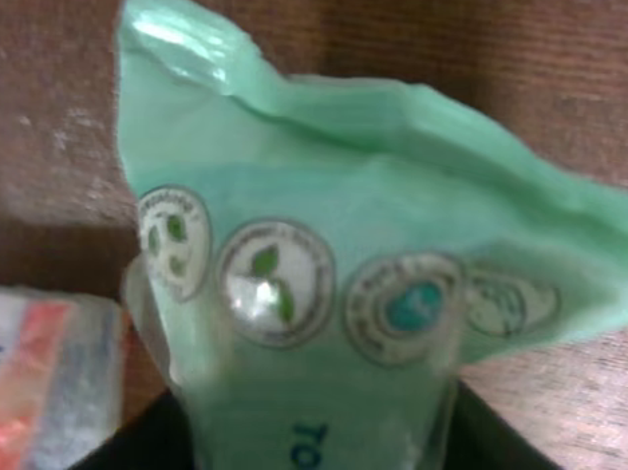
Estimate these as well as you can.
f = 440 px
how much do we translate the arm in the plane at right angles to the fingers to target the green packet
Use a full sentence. To face the green packet head-on, the hand should translate 0.9 centimeters right and 4.2 centimeters up.
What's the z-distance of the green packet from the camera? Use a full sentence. Along the camera's viewing axis, the green packet is 6.2 centimeters out.
